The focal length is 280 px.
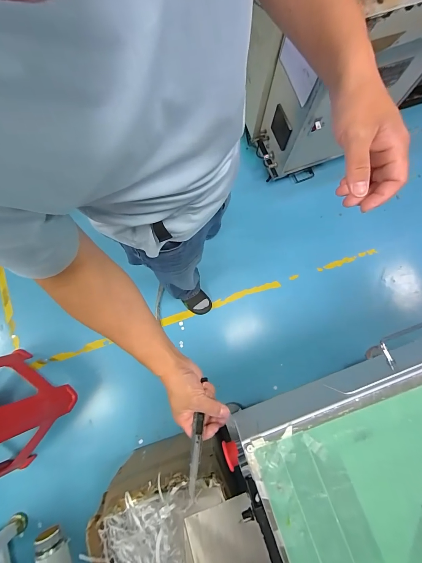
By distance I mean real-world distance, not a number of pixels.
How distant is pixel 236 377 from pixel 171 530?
0.914 metres

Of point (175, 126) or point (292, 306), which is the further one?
point (292, 306)

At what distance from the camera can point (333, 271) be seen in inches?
66.06

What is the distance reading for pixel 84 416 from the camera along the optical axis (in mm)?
1270

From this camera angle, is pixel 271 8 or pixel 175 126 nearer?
pixel 175 126

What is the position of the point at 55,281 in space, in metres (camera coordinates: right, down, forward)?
(-0.195, 0.000, 0.348)

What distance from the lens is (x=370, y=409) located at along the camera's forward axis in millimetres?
335

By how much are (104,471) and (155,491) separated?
52.8 centimetres

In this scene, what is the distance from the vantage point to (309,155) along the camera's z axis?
122.8 centimetres

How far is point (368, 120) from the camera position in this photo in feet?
0.851

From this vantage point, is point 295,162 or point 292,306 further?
point 292,306

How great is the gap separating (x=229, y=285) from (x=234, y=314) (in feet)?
1.165

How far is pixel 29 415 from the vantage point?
1050mm

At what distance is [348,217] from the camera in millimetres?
1537

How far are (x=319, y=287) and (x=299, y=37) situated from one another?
152.9 cm

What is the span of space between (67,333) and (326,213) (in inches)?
59.51

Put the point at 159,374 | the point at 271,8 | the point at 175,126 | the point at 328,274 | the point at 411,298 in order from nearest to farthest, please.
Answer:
the point at 175,126, the point at 271,8, the point at 159,374, the point at 411,298, the point at 328,274

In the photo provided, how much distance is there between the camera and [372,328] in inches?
56.82

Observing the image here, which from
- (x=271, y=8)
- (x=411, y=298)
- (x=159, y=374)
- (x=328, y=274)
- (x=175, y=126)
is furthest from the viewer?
(x=328, y=274)

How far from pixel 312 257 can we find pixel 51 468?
163.6 cm

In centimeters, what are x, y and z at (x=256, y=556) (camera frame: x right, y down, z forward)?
(8.4, 50.7, 51.1)

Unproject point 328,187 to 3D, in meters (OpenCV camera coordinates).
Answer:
(0.659, -0.526, 1.557)

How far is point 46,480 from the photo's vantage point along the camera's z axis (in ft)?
3.722
